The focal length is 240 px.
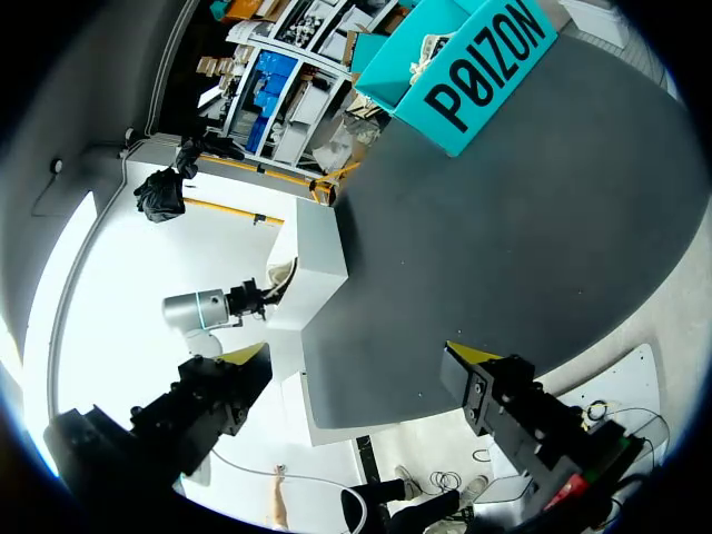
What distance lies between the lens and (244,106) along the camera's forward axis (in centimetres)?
198.0

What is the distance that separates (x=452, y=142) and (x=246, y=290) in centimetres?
57.8

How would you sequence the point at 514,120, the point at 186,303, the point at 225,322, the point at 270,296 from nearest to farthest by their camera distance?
the point at 514,120, the point at 186,303, the point at 225,322, the point at 270,296

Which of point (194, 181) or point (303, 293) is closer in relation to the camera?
point (303, 293)

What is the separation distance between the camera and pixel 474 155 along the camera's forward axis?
1.107 feet

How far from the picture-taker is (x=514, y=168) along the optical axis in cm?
27.0

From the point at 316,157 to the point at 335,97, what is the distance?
75.5cm

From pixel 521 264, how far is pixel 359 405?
45.4cm

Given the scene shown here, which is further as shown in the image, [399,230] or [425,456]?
[425,456]

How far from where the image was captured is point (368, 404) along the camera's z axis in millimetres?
457

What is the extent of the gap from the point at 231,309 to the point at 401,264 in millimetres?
448

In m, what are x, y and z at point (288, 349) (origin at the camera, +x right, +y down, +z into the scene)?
(-0.512, 0.631, 1.609)

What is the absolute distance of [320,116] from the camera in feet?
6.32

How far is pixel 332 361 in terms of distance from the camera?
2.045 ft

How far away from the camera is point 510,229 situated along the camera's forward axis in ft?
0.90

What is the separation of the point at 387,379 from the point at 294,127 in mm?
2332

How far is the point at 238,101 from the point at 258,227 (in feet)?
4.25

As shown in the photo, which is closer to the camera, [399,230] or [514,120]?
[514,120]

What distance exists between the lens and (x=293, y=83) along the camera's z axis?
1.66 m

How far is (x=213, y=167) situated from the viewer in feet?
6.37

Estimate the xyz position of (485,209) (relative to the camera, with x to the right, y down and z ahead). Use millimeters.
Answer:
(195, -84, 313)

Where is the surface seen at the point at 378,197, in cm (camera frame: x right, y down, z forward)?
(5.3, -17.0, 57.1)

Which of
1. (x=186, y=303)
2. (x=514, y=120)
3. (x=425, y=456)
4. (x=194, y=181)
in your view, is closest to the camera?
(x=514, y=120)
